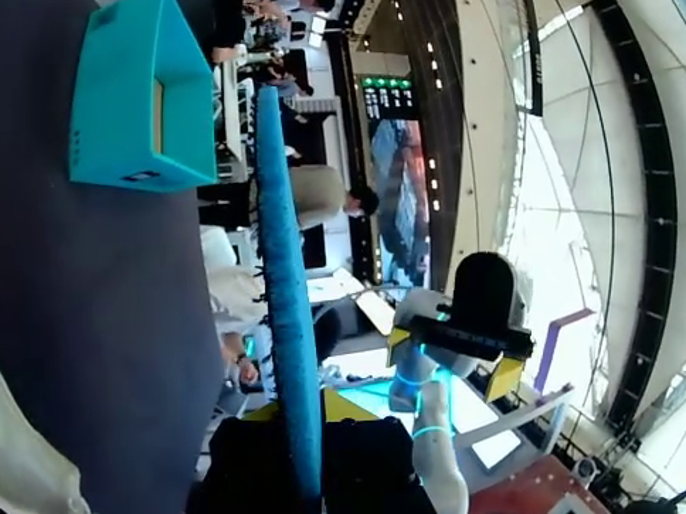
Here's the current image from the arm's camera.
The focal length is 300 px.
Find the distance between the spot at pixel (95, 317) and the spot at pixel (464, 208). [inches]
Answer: approximately 236.7 in
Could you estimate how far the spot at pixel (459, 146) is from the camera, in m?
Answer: approximately 5.555 m
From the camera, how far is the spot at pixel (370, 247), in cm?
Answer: approximately 702.8 cm
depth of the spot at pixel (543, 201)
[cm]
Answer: approximately 423.2 cm
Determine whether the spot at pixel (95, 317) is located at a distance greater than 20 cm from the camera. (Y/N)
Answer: Y
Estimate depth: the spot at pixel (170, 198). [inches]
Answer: approximately 25.9 in
